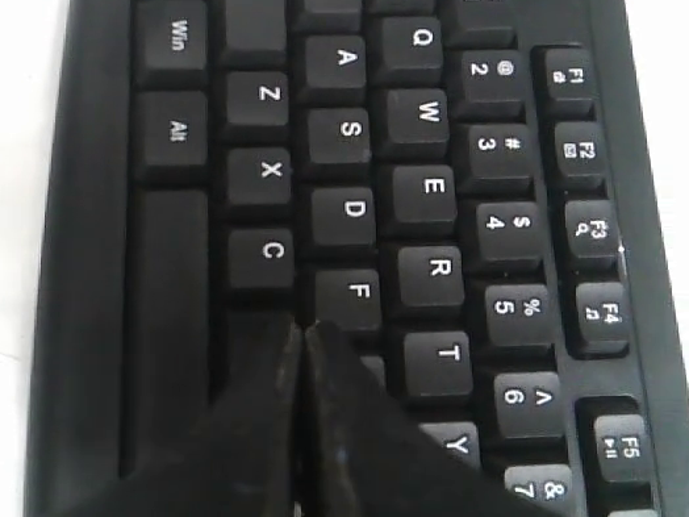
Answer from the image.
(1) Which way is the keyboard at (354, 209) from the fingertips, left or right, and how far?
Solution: The lateral shift required before the jaws line up with the keyboard at (354, 209) is 1.3 centimeters to the right.
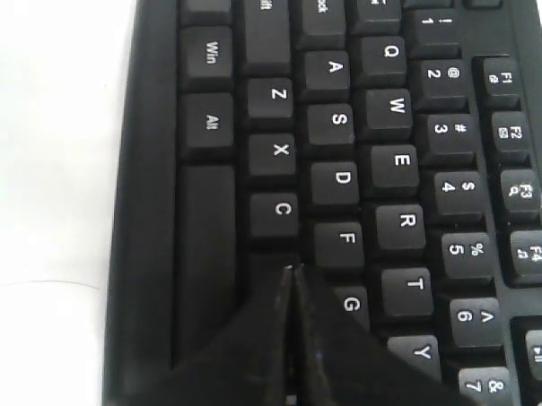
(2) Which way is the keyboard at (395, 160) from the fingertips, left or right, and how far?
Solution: The lateral shift required before the jaws line up with the keyboard at (395, 160) is 3.2 centimeters to the right.
